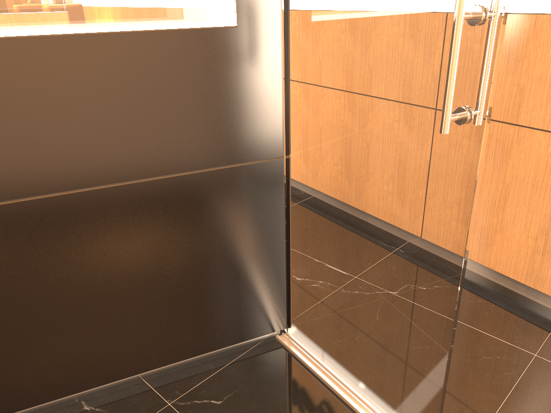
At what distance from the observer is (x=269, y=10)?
5.69 ft

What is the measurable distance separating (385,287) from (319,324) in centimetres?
51

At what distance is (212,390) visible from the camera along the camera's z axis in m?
2.05

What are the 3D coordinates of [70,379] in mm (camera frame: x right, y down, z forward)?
(-836, 707, 1943)

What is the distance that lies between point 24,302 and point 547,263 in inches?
94.5

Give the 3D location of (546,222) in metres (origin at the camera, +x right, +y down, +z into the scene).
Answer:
(1.35, 0.08, 2.38)

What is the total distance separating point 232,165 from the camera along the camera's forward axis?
190 centimetres

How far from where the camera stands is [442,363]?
5.01 feet

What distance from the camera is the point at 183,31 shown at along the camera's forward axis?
5.37 ft

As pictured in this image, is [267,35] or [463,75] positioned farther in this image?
[267,35]

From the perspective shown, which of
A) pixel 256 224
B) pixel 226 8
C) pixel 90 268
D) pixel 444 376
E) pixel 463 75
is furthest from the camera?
pixel 256 224

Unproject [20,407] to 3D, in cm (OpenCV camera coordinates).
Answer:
(-101, 80, 190)

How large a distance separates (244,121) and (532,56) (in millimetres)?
1427

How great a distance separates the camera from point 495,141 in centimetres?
249

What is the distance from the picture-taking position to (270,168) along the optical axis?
1975 millimetres

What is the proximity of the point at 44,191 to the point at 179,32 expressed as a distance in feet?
2.35

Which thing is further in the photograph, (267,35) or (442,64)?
(267,35)

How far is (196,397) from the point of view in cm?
202

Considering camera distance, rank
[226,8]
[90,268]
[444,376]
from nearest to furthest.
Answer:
[444,376]
[226,8]
[90,268]

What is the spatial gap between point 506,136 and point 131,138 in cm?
185

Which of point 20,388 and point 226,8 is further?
point 20,388

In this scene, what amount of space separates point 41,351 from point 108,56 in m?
1.15

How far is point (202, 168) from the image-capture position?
6.06 ft
